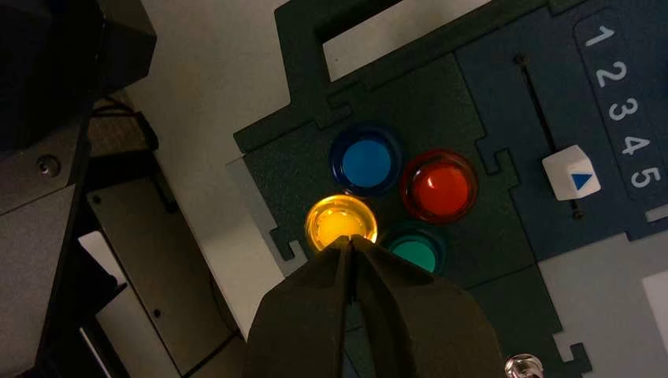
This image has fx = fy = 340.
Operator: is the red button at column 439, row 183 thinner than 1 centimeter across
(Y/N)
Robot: N.
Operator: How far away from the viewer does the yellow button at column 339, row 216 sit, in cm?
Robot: 14.8 centimeters.
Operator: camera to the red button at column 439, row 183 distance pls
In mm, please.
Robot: 137 millimeters.
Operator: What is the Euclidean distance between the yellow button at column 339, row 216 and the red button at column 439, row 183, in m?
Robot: 0.044 meters.
